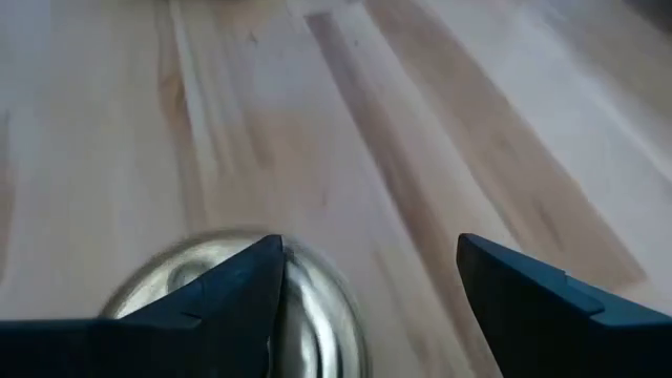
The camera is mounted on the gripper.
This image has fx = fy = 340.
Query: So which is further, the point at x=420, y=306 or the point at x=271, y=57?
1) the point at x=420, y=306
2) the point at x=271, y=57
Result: 2
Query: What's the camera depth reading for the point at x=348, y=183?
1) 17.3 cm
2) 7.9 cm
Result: 1
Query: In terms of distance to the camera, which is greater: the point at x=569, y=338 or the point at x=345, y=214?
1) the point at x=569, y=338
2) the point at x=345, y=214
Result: 2
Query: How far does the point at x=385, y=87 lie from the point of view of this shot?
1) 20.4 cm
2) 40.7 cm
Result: 1
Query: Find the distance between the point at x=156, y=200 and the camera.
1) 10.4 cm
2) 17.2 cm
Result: 2
